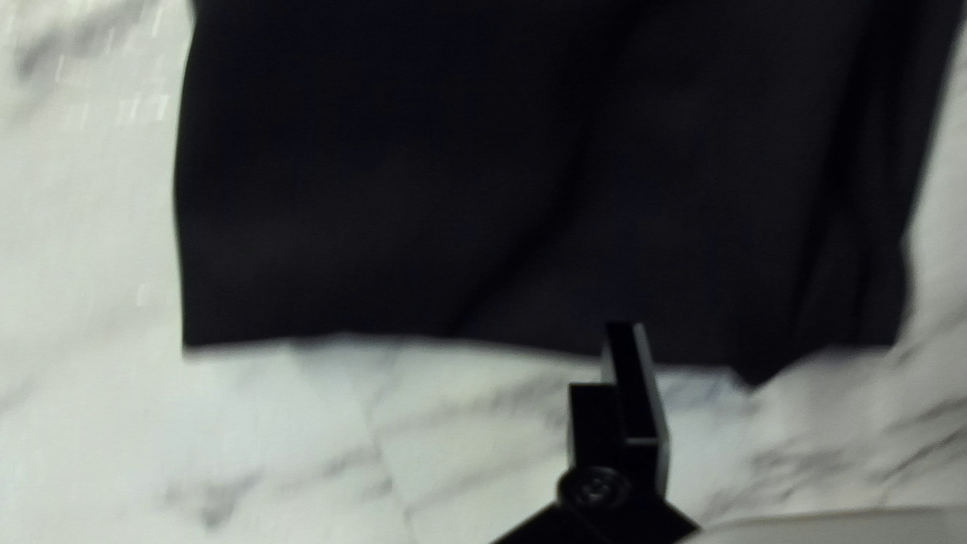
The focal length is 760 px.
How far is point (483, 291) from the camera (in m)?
0.249
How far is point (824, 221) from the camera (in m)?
0.250
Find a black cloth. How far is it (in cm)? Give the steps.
Position in the image: (523, 144)
Edges: (176, 165), (922, 165)
Size in pixels = 922 - 176 = 746 px
Actual size ≈ 23.6 cm
Depth = focal length × actual size / size in pixels = 760 × 23.6 / 746 = 24.0 cm
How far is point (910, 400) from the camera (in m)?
0.292
